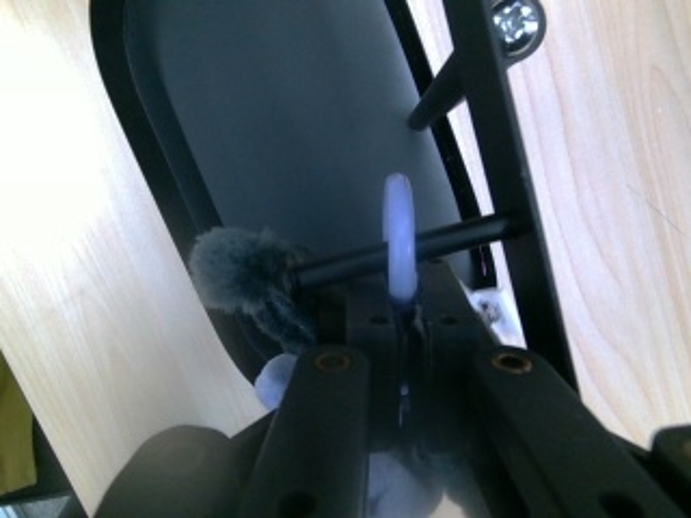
(1) Which one's nearer, pixel x=419, y=471 or pixel x=547, y=85?
Solution: pixel x=419, y=471
(2) distance from camera to pixel x=465, y=454?
Solution: 7.9 centimeters
(3) Check if pixel x=104, y=225 is closer to camera than pixel x=432, y=322.
Solution: no
(4) Where along the depth axis is pixel x=556, y=203, counting from the camera?
Solution: 26.0 centimeters
(5) please estimate depth for pixel x=419, y=298
Solution: 9.0 centimeters
(6) How far from pixel x=547, y=85 is pixel x=432, y=322?
Solution: 21.9 centimeters
